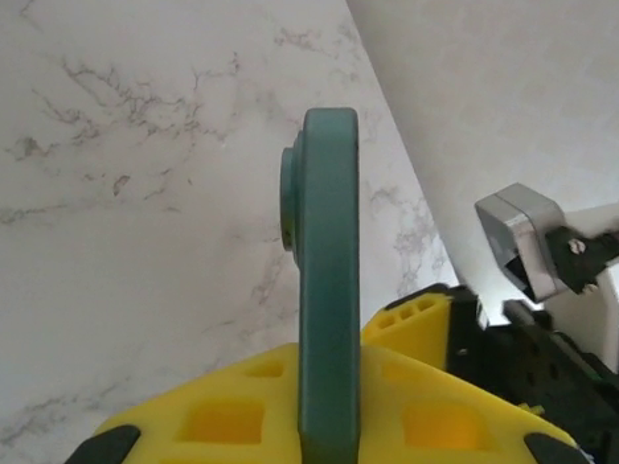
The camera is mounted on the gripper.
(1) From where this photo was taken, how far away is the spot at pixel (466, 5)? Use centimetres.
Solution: Somewhere near 56.9 centimetres.
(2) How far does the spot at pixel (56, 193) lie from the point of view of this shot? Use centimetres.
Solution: Somewhere near 22.7 centimetres.
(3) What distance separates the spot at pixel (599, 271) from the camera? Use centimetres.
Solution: It's 19.9 centimetres away.
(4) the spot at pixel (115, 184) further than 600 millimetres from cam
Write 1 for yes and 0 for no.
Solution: 0
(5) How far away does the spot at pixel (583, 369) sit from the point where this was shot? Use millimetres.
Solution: Close to 205 millimetres.
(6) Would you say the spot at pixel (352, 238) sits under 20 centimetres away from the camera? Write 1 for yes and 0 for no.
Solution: 1
